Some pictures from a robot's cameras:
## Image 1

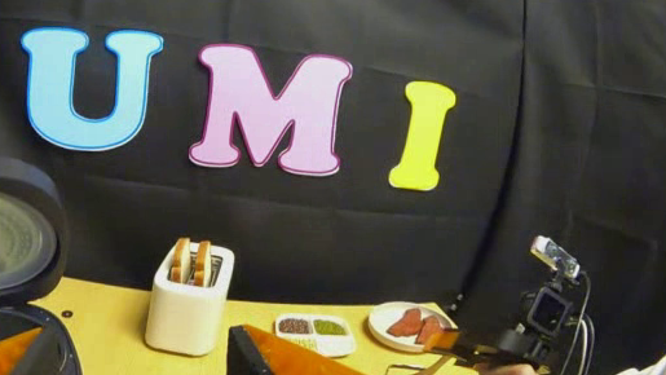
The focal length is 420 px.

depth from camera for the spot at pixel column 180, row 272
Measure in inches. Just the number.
26.8
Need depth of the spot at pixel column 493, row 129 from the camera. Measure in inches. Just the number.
44.9
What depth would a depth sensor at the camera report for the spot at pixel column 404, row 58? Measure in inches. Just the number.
39.9
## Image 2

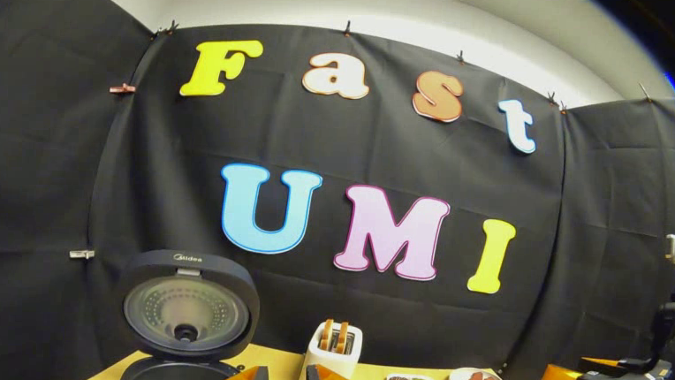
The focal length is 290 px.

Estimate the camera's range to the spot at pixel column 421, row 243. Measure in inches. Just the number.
36.4
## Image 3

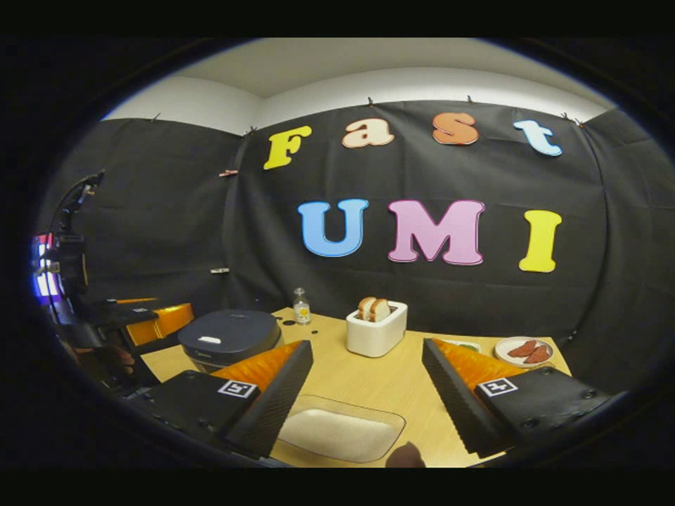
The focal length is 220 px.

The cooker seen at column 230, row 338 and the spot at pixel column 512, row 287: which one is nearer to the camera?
cooker seen at column 230, row 338
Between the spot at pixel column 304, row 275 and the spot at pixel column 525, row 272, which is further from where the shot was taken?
spot at pixel column 304, row 275
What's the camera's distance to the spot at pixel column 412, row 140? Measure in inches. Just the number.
25.4
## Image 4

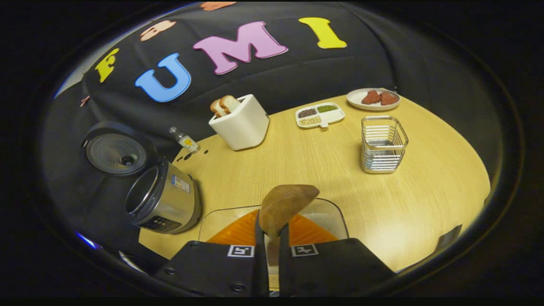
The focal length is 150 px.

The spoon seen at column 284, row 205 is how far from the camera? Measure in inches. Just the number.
4.0
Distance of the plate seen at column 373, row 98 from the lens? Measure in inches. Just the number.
14.9
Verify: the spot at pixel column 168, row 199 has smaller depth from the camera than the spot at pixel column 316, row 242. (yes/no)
No.
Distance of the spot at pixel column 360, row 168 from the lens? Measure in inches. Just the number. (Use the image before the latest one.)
29.8
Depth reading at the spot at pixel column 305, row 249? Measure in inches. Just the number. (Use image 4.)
2.5
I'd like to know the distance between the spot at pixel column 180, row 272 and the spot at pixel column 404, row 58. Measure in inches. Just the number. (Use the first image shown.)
30.3
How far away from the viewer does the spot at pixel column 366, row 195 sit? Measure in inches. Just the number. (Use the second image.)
37.1
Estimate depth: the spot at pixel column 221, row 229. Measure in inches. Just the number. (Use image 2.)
35.8
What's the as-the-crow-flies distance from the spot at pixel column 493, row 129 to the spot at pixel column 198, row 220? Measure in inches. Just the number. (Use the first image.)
33.8
